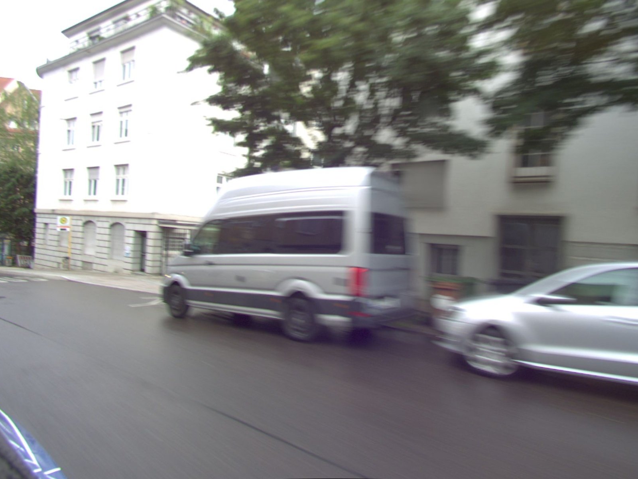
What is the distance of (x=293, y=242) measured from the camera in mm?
6723

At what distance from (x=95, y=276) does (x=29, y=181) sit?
64.5ft

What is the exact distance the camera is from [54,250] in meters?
29.3

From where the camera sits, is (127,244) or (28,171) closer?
(127,244)

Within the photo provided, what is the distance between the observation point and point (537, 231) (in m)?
10.5

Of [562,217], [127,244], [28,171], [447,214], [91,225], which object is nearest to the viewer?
[562,217]

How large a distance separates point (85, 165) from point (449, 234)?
2500 centimetres

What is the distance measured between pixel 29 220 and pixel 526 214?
38.7 metres

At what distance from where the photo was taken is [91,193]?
88.1ft

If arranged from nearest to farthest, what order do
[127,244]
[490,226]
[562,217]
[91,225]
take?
[562,217]
[490,226]
[127,244]
[91,225]

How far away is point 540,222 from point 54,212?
31.0m

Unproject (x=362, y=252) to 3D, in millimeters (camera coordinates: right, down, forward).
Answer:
(653, 180, 5895)

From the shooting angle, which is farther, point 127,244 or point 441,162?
point 127,244

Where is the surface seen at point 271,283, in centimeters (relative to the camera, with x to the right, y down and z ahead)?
(-81, 74, 690)

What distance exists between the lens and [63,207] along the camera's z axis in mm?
28558

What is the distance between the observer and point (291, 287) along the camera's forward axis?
658 cm

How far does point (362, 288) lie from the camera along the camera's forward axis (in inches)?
231

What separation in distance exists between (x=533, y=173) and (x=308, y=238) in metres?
7.30

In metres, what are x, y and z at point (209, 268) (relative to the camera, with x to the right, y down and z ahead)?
(-2.17, 0.56, 8.07)

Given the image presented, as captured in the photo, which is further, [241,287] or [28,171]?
[28,171]

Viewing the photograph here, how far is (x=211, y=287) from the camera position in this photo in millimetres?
7979

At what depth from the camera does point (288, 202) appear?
6.94 metres

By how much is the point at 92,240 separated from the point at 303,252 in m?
24.6
